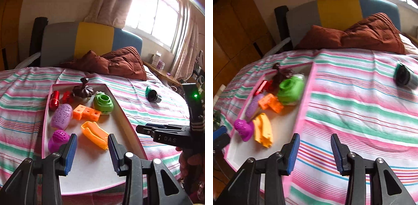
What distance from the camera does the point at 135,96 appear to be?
0.41 m

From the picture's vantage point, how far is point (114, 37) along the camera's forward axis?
85.5 centimetres

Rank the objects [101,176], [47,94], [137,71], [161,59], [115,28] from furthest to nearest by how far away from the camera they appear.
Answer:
[161,59] → [115,28] → [137,71] → [47,94] → [101,176]

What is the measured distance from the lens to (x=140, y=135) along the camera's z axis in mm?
237

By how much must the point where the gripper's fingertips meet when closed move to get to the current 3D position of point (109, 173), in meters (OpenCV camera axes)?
(0.030, 0.085, 0.019)

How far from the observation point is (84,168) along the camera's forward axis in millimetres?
144

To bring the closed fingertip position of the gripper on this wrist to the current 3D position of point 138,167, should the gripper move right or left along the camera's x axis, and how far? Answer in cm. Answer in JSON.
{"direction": "right", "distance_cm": 4.3}

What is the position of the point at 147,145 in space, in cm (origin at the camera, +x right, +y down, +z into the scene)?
(11.9, 10.8, 21.5)

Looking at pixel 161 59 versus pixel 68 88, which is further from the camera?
pixel 161 59

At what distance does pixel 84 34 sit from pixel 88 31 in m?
0.05

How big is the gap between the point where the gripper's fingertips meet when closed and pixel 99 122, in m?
0.11

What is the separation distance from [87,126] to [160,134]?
14.2cm

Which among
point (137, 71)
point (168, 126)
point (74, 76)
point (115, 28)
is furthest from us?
point (115, 28)

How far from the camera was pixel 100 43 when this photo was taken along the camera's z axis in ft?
2.84

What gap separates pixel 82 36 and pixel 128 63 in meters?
0.59

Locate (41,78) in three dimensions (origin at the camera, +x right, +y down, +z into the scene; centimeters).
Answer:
(-26.1, -11.2, 35.3)

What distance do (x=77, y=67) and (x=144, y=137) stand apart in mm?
422

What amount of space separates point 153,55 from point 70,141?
1.70 meters

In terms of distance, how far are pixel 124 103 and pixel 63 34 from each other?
0.93 m

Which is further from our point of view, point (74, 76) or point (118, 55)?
point (118, 55)

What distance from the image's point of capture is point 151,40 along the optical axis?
1.15m

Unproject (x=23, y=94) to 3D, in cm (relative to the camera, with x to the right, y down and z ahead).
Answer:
(-27.1, -3.3, 25.7)

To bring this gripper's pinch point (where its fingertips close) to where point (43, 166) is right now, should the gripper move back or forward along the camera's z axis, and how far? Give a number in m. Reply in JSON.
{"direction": "back", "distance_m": 0.071}

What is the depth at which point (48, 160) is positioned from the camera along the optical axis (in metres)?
0.06

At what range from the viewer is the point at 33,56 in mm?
672

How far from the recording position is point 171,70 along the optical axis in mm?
1421

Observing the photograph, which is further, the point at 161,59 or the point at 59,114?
the point at 161,59
